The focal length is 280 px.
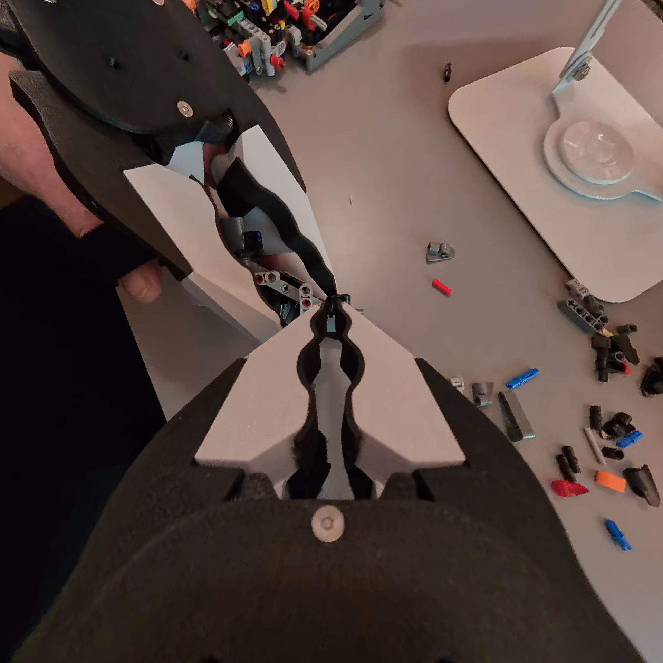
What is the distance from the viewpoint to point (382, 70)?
0.26 metres

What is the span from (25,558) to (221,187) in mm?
222

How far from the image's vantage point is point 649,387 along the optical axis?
0.20 meters

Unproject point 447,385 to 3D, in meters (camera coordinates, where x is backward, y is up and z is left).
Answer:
(-0.084, -0.016, -0.035)

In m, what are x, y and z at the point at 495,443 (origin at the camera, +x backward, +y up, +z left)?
(-0.068, -0.027, -0.040)

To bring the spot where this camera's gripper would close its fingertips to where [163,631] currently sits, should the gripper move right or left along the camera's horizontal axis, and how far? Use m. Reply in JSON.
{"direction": "left", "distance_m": 0.024}

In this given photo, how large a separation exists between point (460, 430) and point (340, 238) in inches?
6.91

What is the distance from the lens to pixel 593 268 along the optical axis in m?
0.21

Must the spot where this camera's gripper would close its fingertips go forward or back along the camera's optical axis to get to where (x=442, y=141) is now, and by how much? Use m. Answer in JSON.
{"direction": "forward", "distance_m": 0.088}

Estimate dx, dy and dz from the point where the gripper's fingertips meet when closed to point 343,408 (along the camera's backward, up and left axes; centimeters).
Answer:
(-3.3, -6.6, -0.7)

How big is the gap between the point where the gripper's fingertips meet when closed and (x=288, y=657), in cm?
13.0

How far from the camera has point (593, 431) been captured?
0.19m

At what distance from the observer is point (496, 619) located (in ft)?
0.13

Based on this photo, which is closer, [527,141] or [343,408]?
[343,408]

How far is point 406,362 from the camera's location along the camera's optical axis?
93 mm

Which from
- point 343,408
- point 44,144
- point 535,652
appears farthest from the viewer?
point 343,408

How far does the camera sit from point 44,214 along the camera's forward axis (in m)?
0.21

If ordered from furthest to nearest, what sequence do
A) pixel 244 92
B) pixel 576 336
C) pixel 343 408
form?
pixel 576 336 → pixel 343 408 → pixel 244 92

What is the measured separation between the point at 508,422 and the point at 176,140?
0.806ft

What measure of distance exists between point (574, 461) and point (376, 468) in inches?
7.35

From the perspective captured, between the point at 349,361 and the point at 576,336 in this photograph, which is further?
the point at 576,336

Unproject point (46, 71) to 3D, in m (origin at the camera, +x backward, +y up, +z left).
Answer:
(-0.086, 0.080, 0.088)

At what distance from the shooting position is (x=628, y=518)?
17.8cm

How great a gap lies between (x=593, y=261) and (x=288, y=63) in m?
0.31

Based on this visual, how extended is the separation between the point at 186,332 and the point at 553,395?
0.26m

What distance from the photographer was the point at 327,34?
0.825 feet

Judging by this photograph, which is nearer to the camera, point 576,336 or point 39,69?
point 39,69
